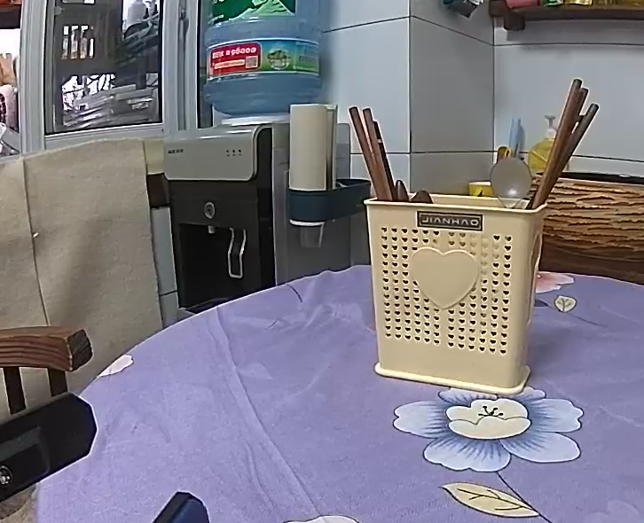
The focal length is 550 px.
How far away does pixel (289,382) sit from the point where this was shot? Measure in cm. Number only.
47.2

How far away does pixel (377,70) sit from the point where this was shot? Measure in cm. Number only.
113.8

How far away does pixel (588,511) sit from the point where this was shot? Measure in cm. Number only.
25.9

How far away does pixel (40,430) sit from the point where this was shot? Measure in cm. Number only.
12.8

